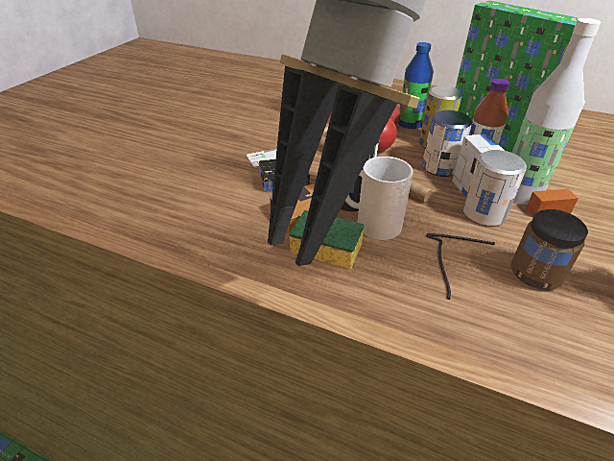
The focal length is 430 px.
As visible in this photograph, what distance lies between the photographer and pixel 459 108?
912 millimetres

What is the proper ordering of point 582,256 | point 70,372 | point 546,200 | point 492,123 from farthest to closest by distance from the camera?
point 492,123, point 546,200, point 582,256, point 70,372

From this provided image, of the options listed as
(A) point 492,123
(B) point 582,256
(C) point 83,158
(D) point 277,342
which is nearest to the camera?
(D) point 277,342

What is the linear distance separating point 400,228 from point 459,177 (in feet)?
0.643

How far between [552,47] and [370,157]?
0.370 m

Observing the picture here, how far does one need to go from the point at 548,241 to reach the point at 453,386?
1.253 ft

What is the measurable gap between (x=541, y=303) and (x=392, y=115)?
528mm

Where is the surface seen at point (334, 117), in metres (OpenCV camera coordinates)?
(0.016, -0.065, 0.247)

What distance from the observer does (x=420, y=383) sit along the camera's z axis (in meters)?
0.290

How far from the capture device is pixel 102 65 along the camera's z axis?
131.5cm

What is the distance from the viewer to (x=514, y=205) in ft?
2.563

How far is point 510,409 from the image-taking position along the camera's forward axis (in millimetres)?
268

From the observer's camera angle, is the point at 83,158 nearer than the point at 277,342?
No

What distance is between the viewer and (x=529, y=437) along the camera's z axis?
0.277 metres

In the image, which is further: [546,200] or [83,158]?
[83,158]

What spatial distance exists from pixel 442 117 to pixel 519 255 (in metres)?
0.313

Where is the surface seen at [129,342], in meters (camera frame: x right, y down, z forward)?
(-0.189, 0.119, 0.456)

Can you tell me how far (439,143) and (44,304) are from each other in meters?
0.683

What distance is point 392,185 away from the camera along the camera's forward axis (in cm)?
63.6

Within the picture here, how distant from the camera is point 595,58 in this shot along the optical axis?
1028 mm

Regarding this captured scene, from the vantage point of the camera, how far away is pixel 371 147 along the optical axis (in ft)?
0.867

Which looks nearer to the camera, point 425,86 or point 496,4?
point 496,4

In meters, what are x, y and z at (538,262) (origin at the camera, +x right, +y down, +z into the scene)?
(0.320, 0.044, 0.594)
